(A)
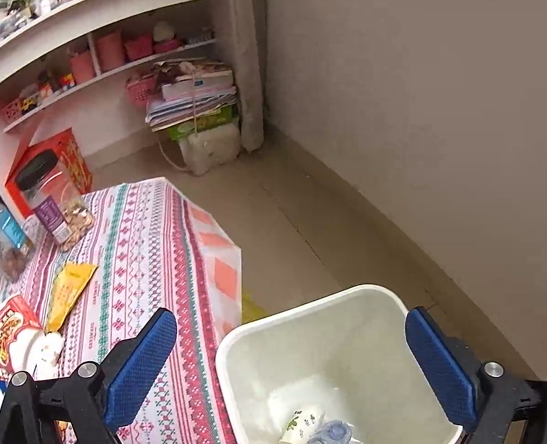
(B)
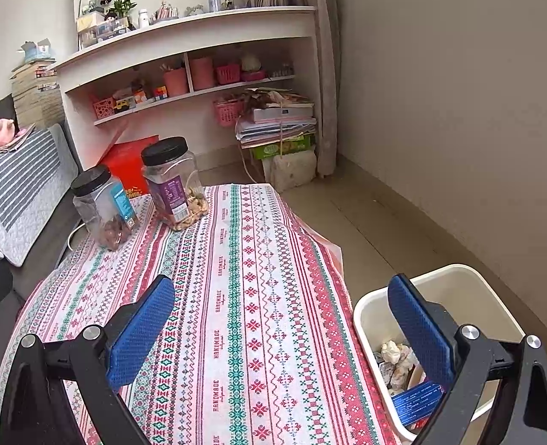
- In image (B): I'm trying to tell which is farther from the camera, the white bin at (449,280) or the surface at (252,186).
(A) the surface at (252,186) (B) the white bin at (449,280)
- (A)
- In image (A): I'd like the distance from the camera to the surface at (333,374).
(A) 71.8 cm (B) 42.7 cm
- (B)
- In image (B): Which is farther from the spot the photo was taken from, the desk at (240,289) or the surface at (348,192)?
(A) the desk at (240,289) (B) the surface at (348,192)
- (B)
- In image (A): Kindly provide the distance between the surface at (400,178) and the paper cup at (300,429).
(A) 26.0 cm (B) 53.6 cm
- (B)
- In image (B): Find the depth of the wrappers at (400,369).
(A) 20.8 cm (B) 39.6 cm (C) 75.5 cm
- (B)
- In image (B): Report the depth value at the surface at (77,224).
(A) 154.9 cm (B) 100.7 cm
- (B)
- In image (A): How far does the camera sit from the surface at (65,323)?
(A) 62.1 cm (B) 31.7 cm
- (B)
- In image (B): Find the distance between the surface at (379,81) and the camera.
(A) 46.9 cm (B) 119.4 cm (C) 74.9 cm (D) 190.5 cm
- (C)
